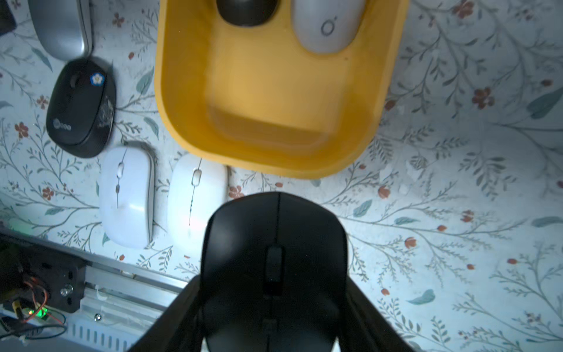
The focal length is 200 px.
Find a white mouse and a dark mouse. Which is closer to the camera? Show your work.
White mouse: at (126, 181), depth ~ 21.1 cm
Dark mouse: at (274, 257), depth ~ 7.3 cm
Compare the depths: 7.3 < 21.1
Closer: dark mouse
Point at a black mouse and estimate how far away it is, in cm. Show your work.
Position in the image: (81, 110)
Opposite edges: (71, 153), (93, 62)
Size in pixels = sqrt((93 - 71)**2 + (153 - 62)**2) = 94 px
Physical size ~ 9.4 cm
Depth = focal length * physical size / size in pixels = 200 * 9.4 / 94 = 20.0 cm
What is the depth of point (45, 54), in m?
0.229
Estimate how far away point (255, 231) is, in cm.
7.3
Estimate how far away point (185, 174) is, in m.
0.202
